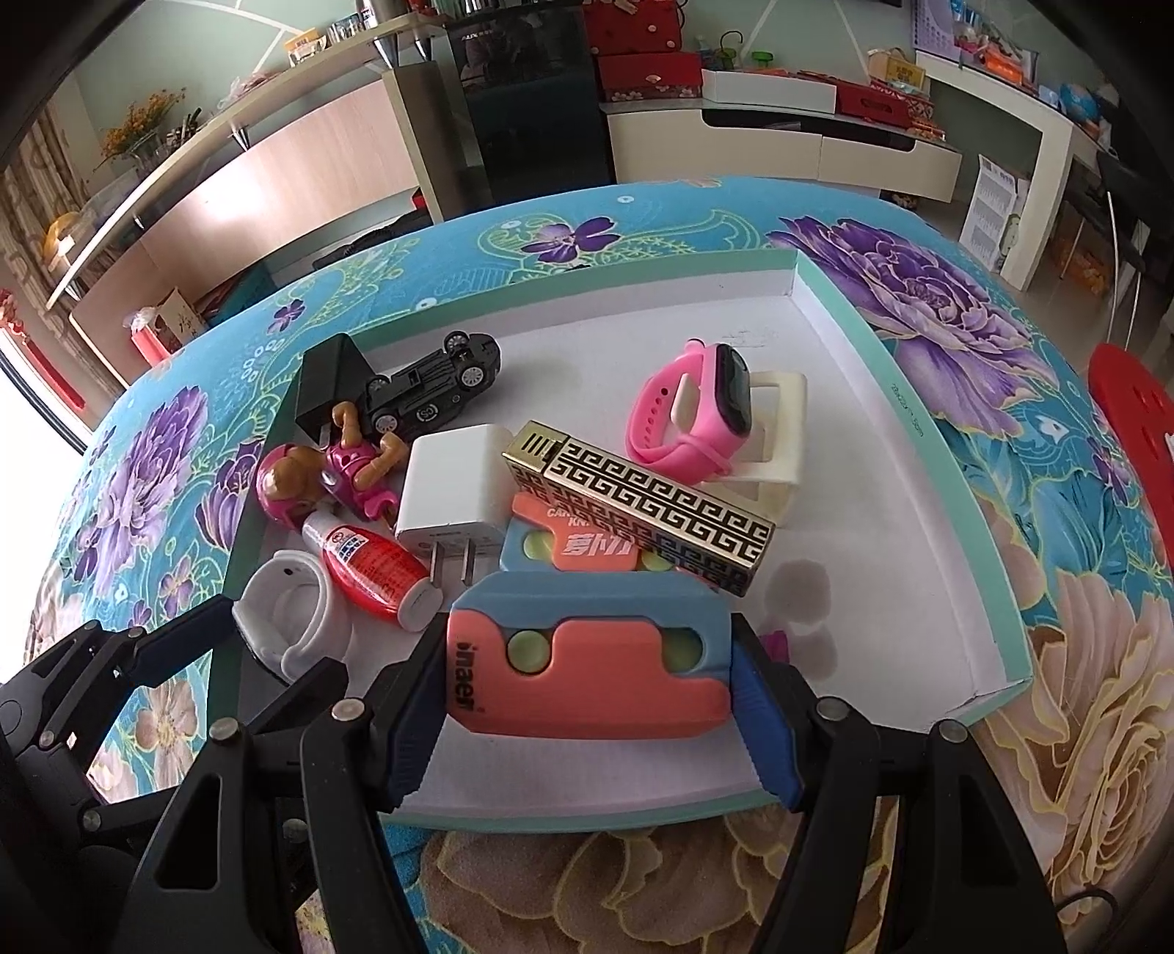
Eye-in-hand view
[request] If the pink watch should be pushed toward the red glue bottle seen at 381,577, do the fingers go on its left or right side in the camera image?
[reply] right
[request] From the camera's viewpoint, should the black toy car be moved right or left to close the sideways gap to the pink watch?
[reply] right
[request] Going to the gold patterned lighter after the red glue bottle seen at 381,577, would the gripper head left or right?
[reply] right
[request] As the camera sees it, on which side, left or right, is the gold patterned lighter free to be touched without a sideways swipe also catching the black toy car?
[reply] right
